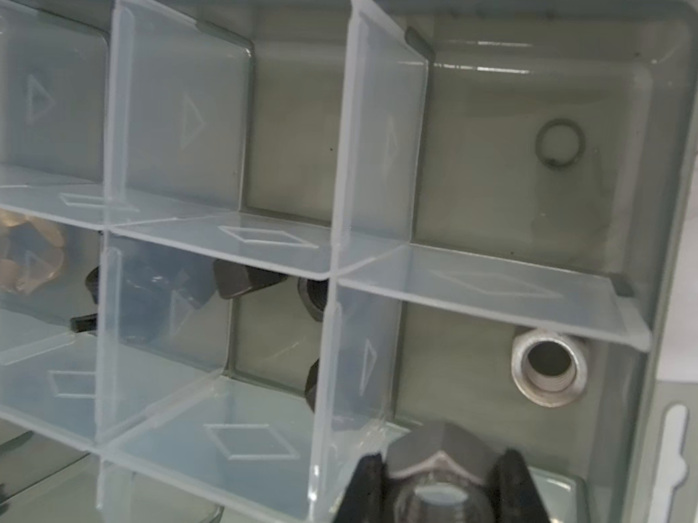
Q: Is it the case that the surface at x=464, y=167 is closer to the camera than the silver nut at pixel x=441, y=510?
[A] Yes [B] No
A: [B]
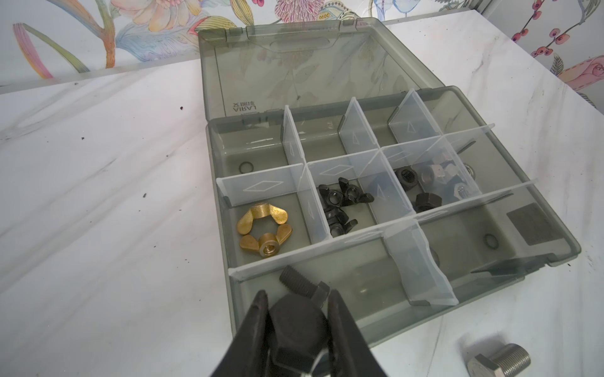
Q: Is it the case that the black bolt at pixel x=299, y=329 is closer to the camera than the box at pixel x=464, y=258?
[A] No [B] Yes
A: [B]
